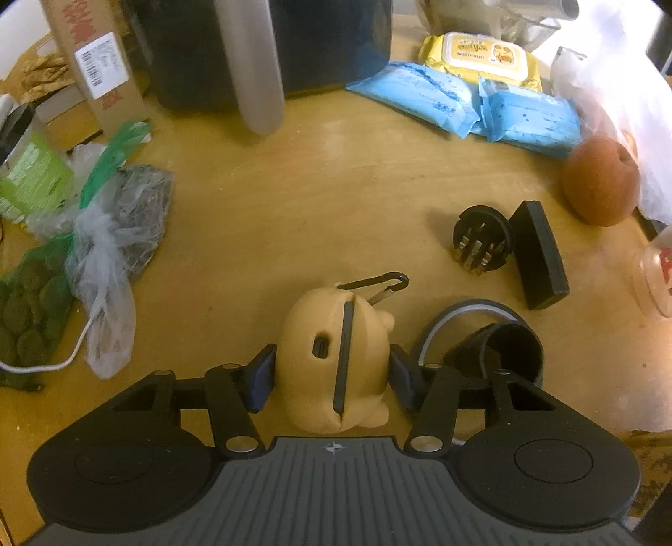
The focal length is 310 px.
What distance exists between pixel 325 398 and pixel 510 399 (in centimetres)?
6.7

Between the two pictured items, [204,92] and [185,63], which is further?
[204,92]

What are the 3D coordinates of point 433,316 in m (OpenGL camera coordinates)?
(0.059, -0.021, -0.179)

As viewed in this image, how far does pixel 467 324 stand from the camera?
17.5 cm

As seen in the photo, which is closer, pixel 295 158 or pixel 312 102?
pixel 295 158

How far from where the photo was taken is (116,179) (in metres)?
0.205

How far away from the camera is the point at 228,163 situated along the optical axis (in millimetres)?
232

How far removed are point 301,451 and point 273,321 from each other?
0.125 m

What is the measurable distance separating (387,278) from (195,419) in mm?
143

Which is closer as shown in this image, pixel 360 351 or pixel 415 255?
pixel 360 351

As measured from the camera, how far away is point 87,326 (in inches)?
6.85

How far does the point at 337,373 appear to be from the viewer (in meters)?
0.114

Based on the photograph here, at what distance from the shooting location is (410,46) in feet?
1.018

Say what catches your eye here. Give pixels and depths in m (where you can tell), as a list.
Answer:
- yellow pig-shaped case [336,357]: 0.116 m
- wooden table [294,201]: 0.214 m
- black plug adapter [481,241]: 0.173 m
- orange fruit [601,185]
- black box [540,260]: 0.163 m
- tape ring [458,311]

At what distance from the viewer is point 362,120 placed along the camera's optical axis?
24.7 centimetres

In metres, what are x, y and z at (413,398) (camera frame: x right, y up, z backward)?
(0.026, -0.038, -0.093)

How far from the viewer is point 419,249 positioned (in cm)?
19.7

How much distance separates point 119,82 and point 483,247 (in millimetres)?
343
